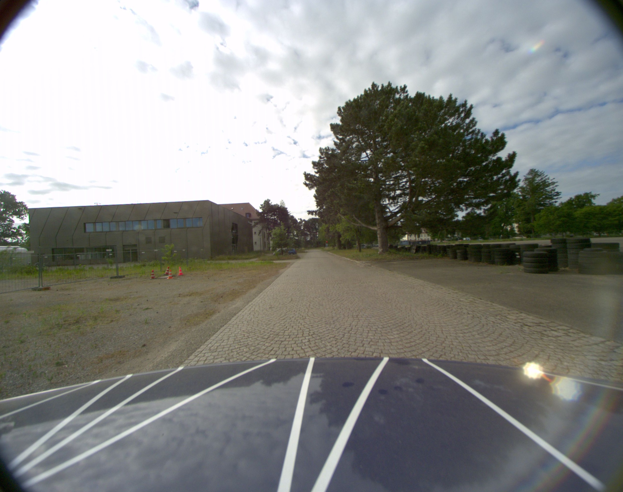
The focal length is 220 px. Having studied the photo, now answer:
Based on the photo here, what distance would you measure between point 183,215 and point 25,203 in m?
76.1

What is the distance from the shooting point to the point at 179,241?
121ft

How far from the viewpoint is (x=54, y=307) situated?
730 cm

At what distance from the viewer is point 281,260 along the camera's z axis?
27827 millimetres

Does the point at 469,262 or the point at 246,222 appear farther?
the point at 246,222

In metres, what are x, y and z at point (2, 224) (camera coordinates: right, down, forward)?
(-82.07, -6.31, 57.93)

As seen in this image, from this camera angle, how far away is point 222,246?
41455 mm

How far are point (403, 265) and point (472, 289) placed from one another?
8029 mm

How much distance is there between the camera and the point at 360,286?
8702 mm

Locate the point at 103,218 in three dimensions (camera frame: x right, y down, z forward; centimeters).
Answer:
(-3519, -498, 3682)

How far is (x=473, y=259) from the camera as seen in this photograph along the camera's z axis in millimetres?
14413

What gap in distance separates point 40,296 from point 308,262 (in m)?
17.7

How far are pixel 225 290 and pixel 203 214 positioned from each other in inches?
1270

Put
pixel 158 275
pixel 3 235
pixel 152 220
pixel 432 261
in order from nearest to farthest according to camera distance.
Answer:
pixel 158 275
pixel 432 261
pixel 152 220
pixel 3 235

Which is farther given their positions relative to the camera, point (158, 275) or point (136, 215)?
point (136, 215)

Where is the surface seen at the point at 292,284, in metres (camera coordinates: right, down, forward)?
(-0.93, 1.63, 9.97)

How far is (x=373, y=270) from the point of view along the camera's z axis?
530 inches

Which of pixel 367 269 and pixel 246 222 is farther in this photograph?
pixel 246 222

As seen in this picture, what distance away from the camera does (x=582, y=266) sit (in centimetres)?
802

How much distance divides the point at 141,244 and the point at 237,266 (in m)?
27.3

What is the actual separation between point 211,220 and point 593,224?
382ft

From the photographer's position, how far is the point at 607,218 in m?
71.4

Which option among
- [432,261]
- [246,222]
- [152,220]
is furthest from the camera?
[246,222]
